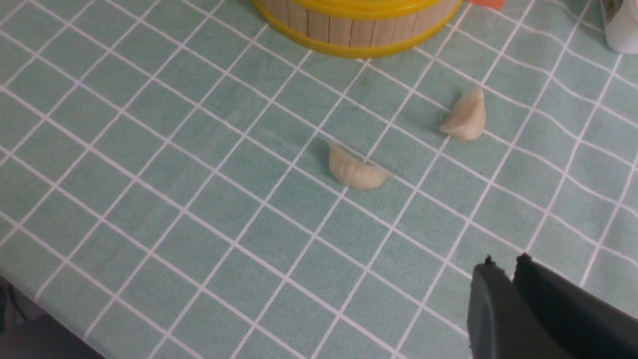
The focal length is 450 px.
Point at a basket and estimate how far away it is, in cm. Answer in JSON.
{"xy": [362, 30], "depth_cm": 37.5}
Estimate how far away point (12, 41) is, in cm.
40.5
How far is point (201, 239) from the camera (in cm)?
35.2
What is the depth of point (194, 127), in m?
0.382
